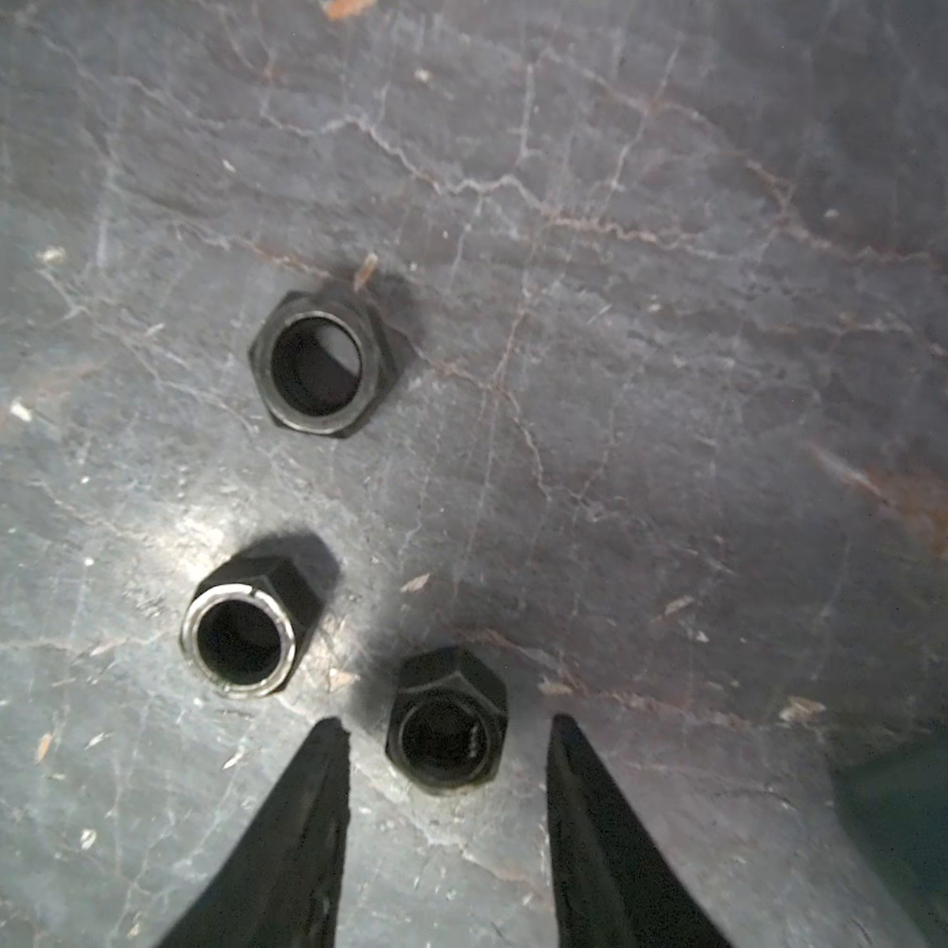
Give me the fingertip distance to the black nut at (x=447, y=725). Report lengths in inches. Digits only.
0.2
